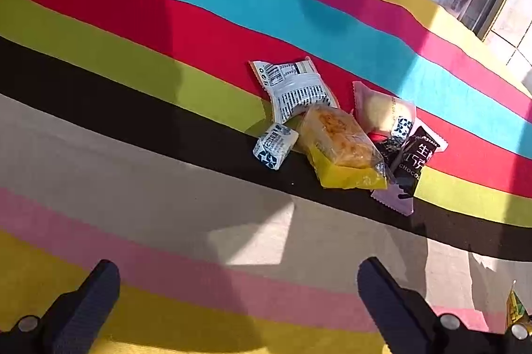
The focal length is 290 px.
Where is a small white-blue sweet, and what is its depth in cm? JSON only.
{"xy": [275, 145], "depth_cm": 18.8}
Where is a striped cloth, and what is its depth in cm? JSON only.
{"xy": [76, 27], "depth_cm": 18.2}
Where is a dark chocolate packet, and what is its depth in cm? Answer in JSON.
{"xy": [418, 159], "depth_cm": 21.3}
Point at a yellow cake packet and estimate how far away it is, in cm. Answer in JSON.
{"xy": [340, 147], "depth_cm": 18.1}
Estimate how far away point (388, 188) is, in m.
0.207
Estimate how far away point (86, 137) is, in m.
0.160
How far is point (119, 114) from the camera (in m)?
0.177
